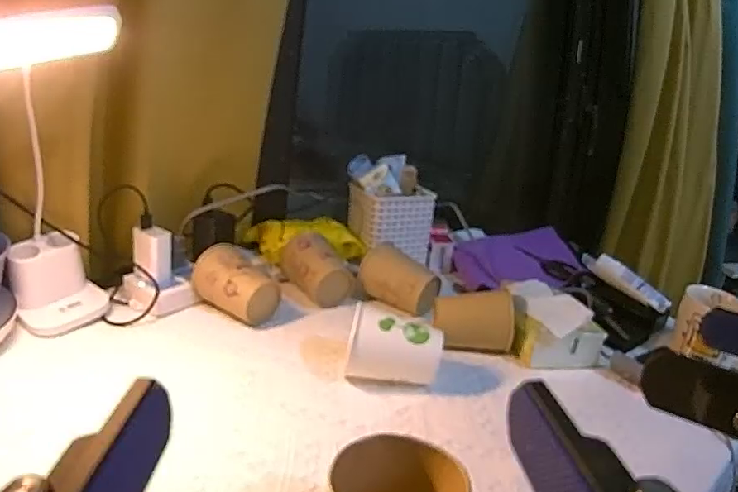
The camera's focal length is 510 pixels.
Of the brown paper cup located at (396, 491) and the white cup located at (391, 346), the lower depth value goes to the brown paper cup.
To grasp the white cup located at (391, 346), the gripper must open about 3.3 inches.
